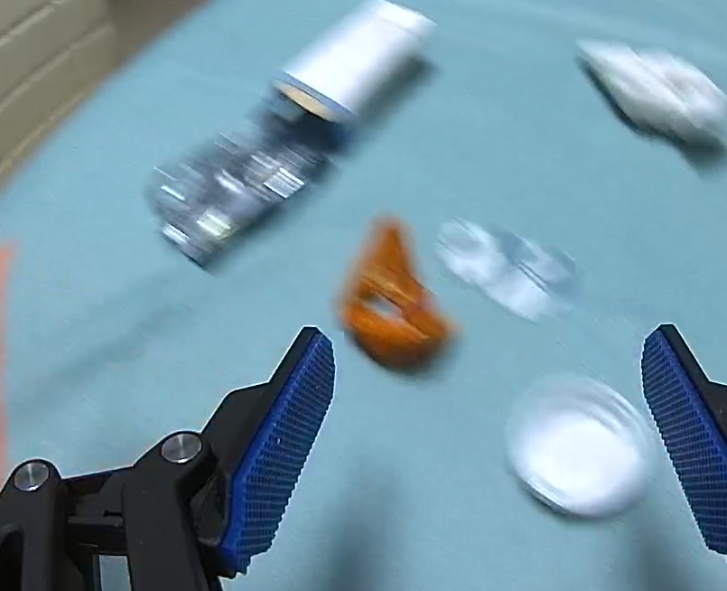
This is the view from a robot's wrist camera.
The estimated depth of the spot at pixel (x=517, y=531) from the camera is 5.9 inches.
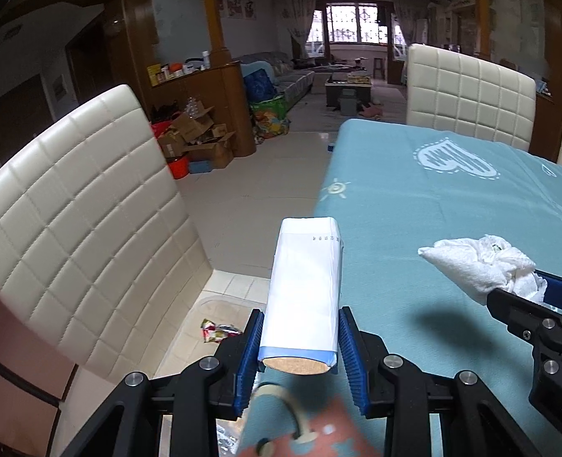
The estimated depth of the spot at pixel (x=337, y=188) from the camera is 12.5 inches.
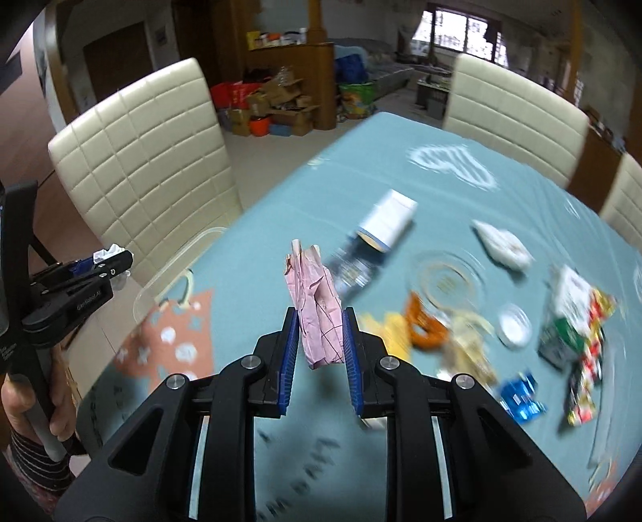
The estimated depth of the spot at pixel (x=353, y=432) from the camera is 5.8 inches.
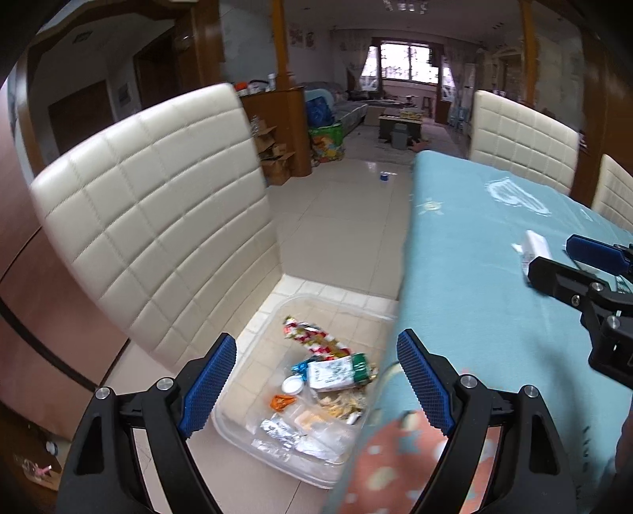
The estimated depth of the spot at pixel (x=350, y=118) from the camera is 122.4 inches.
